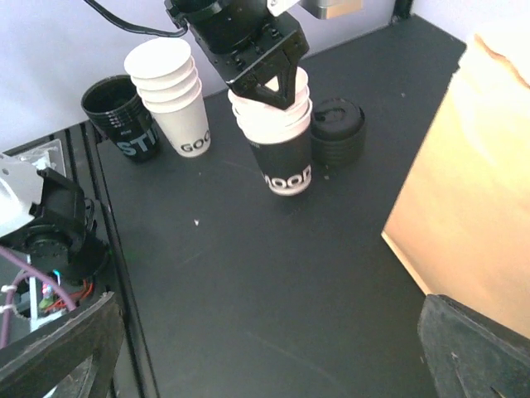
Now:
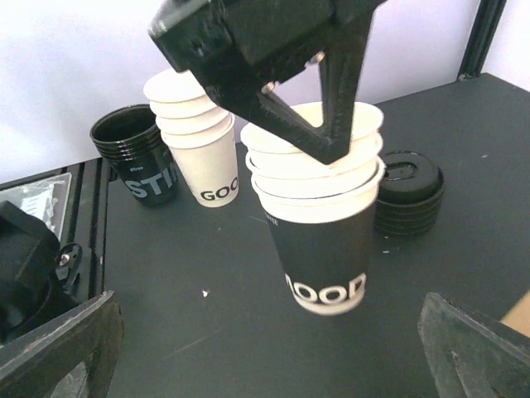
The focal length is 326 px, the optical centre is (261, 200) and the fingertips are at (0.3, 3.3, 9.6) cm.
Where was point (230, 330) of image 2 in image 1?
[219, 244]
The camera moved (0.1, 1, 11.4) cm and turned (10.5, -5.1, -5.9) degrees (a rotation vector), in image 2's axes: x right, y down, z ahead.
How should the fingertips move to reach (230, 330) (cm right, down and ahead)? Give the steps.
In image 1: (219, 244)
Lens distortion: small
Without the rotation = (219, 244) rotated by (-10.5, 5.1, 5.9) degrees = (240, 303)
Shift in y = 303 - 330 = -27 px
Pixels from centre = 303 - 200 = 103 px
Depth = (focal length * move down - pixels from centre * move ahead) / shift = (326 * 1 - 103 * 11.4) / (-27) = (326 - 1174.2) / (-27) = -848.2 / (-27) = 31.4 cm
Right of the camera = (x - centre x) * depth / focal length = (230 - 261) * 31.4 / 326 = -3.0 cm
Down from the camera = (y - centre y) * depth / focal length = (330 - 200) * 31.4 / 326 = 12.5 cm
Offset = (right, down, depth) - fingertips = (-3.0, 12.5, 31.4) - (0.3, 3.3, 9.6) = (-3.3, 9.2, 21.8) cm
Between the fingers? no
